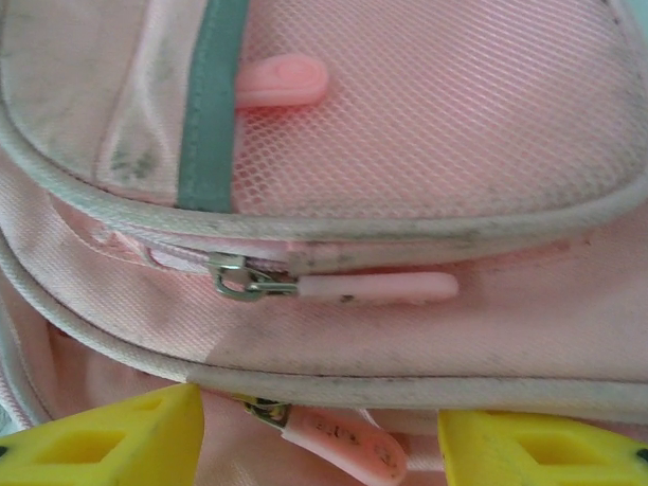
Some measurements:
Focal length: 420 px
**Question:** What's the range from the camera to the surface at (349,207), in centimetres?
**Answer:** about 7.7 cm

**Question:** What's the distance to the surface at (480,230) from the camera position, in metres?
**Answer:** about 0.074 m

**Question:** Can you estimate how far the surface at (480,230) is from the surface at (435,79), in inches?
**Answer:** about 1.4 in

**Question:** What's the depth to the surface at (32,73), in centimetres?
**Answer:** about 9.3 cm

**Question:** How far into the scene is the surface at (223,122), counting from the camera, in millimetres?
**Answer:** about 85 mm

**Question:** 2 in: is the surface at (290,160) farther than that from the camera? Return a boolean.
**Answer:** true

